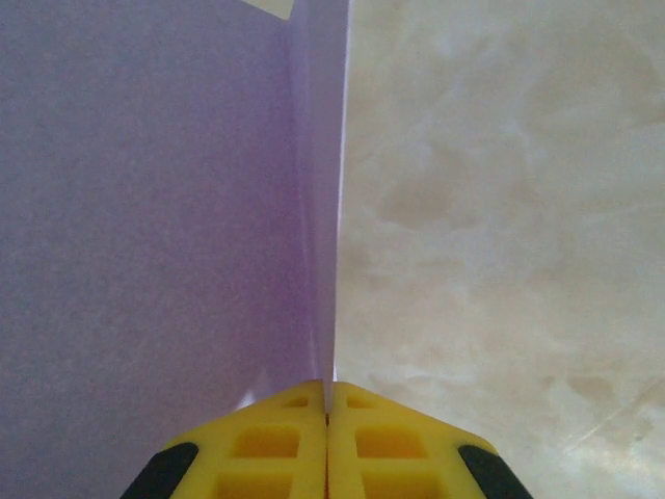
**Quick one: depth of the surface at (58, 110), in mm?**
139 millimeters

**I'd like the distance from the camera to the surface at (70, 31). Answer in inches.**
5.5 inches

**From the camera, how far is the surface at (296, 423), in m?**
0.070 meters

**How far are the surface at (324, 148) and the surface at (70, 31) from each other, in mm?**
96 millimeters

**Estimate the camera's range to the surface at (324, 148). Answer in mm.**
154 millimeters

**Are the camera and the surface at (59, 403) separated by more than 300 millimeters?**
no

